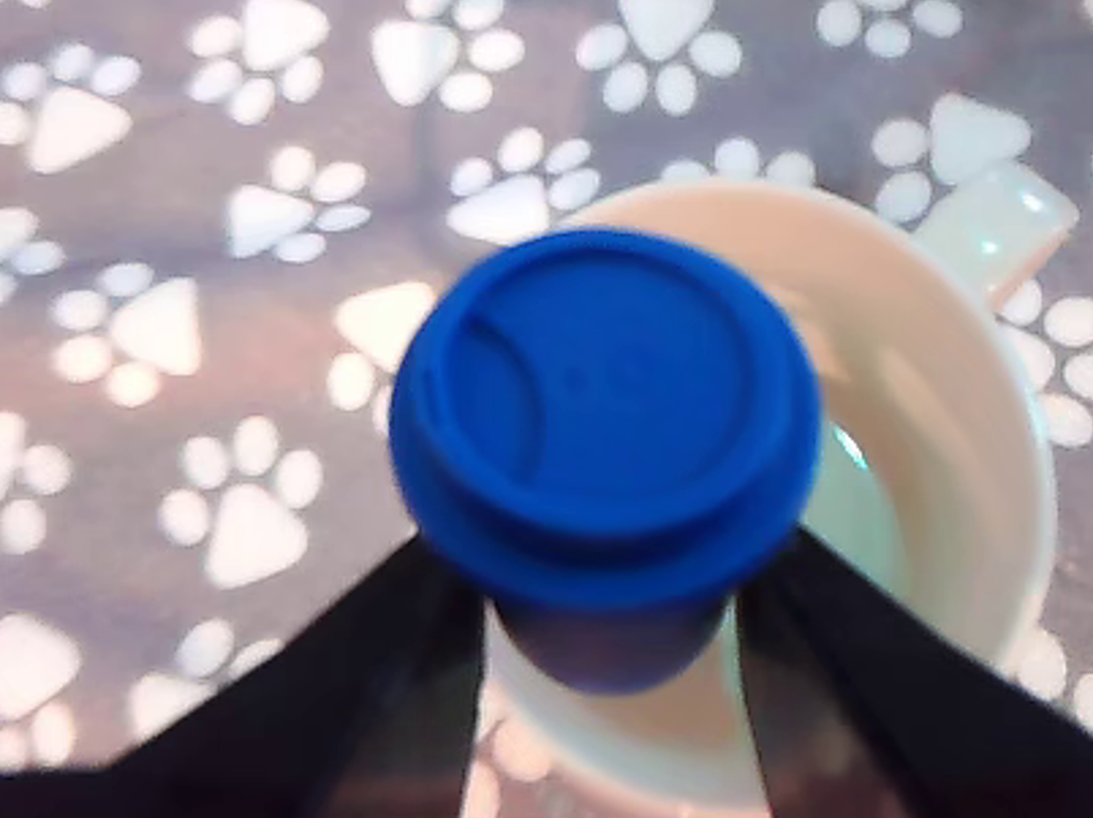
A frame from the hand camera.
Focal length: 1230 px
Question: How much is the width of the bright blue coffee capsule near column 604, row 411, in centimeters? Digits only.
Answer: 3.1

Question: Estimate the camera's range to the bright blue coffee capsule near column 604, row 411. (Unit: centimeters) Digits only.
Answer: 8.9

